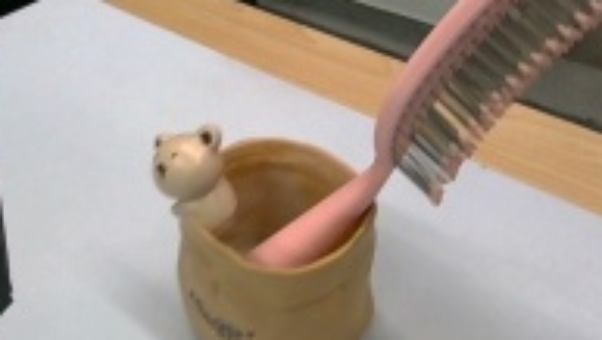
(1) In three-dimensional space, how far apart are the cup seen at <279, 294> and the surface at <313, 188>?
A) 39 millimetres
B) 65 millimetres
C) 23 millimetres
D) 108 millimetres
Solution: B)
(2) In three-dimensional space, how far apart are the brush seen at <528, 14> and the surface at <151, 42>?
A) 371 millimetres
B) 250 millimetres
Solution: A)
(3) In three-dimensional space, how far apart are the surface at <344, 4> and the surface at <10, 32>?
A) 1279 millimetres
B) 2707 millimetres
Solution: A)
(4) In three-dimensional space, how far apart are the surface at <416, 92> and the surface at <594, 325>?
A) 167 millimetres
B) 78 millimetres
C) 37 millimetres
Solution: A)
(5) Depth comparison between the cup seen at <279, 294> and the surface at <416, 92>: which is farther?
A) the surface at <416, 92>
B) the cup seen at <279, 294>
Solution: B)
